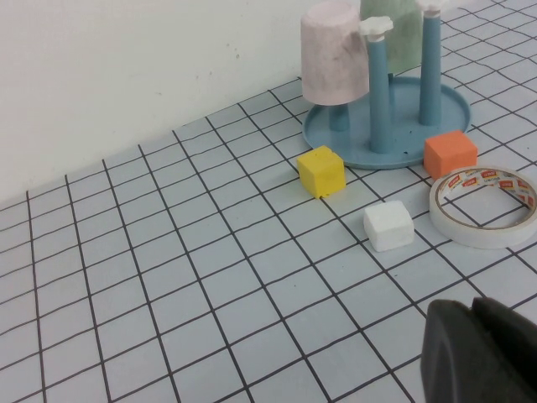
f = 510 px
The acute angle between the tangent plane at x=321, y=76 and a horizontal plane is 85°.
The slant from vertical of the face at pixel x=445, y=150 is 86°.
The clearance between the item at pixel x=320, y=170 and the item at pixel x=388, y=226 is 6.6 cm.
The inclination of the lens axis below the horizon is 38°.
